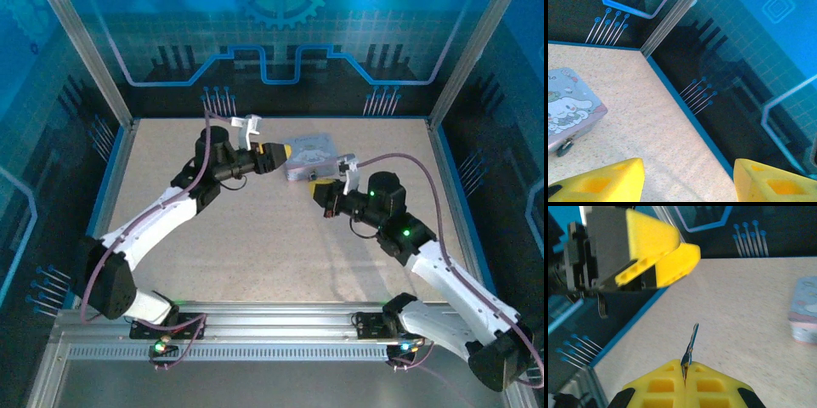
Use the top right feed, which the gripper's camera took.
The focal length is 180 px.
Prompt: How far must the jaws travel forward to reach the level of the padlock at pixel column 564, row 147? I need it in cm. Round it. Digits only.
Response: 18

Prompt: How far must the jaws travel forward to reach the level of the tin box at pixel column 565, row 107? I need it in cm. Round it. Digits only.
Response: 21

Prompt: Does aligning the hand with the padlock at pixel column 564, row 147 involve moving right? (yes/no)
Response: no

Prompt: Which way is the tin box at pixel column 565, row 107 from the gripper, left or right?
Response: left

